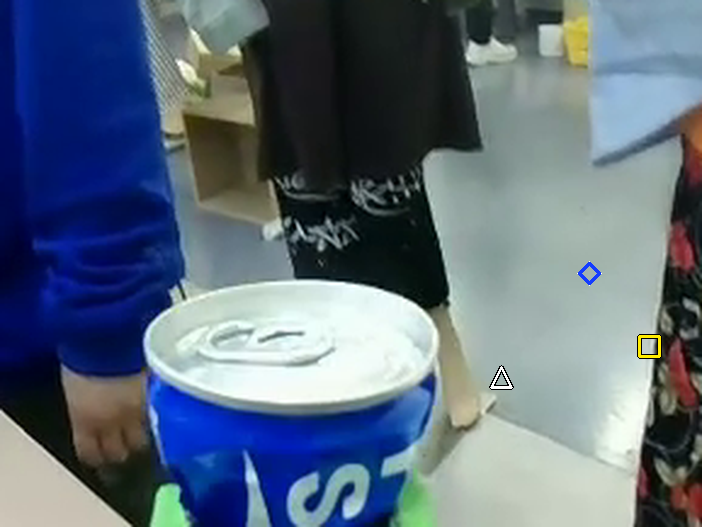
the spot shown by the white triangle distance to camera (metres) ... 1.95
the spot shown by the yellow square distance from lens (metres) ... 2.01
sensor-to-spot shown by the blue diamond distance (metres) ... 2.35
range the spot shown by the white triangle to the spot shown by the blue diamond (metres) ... 0.56
